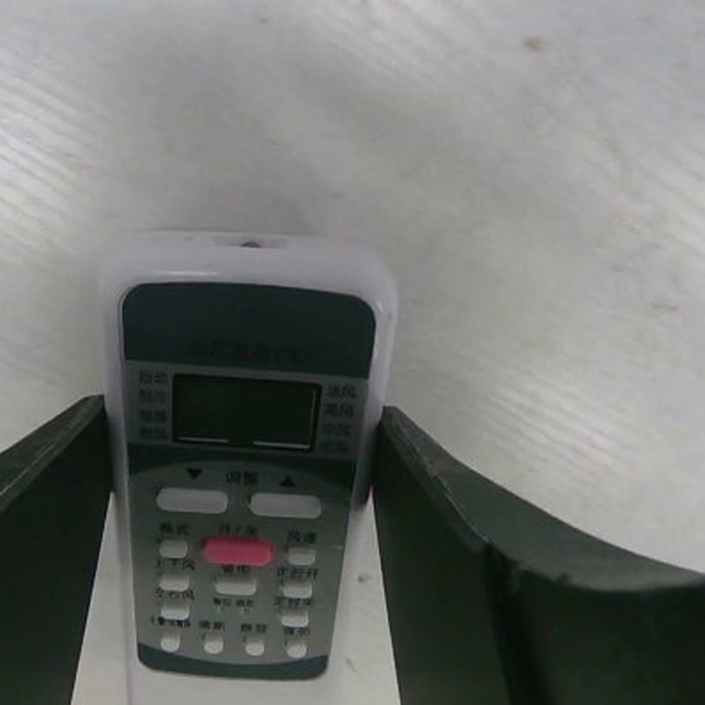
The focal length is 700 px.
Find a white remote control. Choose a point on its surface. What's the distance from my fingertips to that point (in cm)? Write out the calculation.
Where the fingertips would meet: at (240, 417), depth ≈ 14.9 cm
White remote control: at (250, 342), depth ≈ 12.2 cm
Ahead = object depth − fingertip depth = 12.2 − 14.9 = -2.7 cm
Right of the fingertips ≈ 0.3 cm
Down from the fingertips ≈ -1.6 cm
Straight-line distance = √(ahead² + right² + down²) = √((-2.7)² + 0.3² + (-1.6)²) = 3.2 cm
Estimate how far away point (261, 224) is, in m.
0.145
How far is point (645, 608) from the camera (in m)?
0.044
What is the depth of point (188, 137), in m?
0.137
